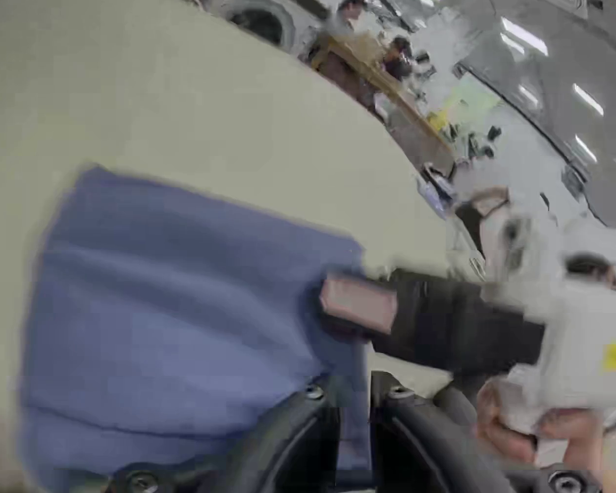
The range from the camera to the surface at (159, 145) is 23.5 cm.
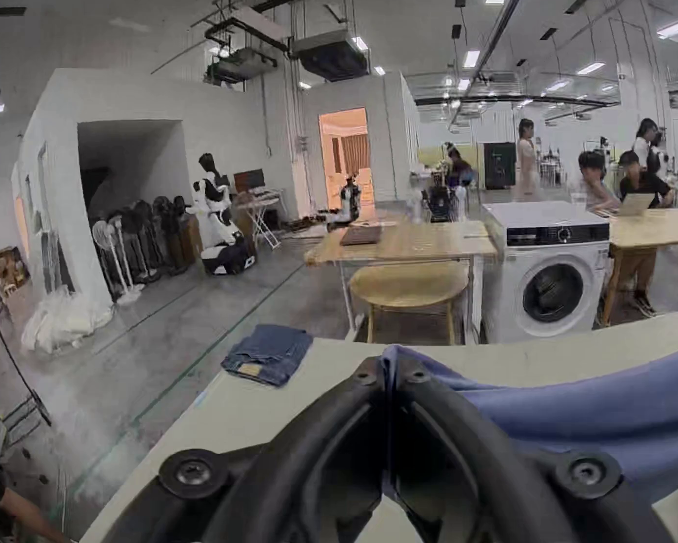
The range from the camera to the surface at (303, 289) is 281.9 cm.
